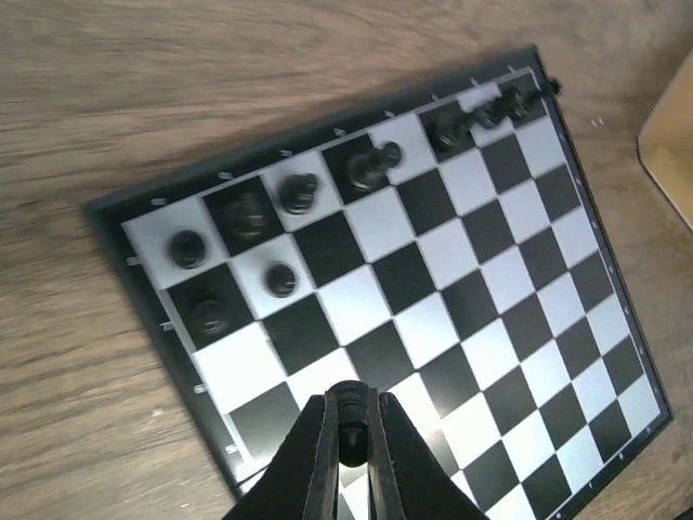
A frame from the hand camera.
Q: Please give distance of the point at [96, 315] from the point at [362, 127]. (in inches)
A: around 6.2 in
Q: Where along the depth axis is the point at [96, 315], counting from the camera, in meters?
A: around 0.191 m
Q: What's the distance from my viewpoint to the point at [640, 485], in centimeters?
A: around 31.3 cm
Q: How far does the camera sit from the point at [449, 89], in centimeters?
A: around 24.6 cm
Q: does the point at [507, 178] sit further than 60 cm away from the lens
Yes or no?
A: no
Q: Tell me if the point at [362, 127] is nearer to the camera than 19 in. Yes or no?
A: yes
